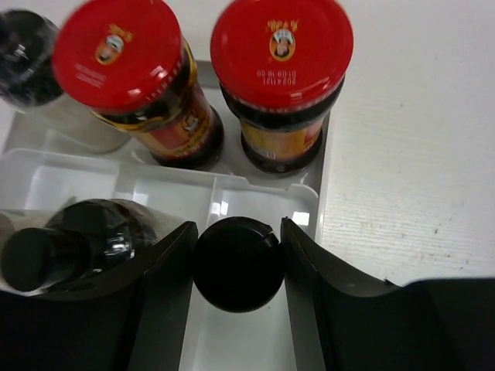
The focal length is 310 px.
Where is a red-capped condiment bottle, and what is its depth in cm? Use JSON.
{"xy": [124, 62], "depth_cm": 14.3}
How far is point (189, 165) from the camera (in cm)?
24.8
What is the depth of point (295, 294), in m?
0.10
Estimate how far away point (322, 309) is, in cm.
6.5
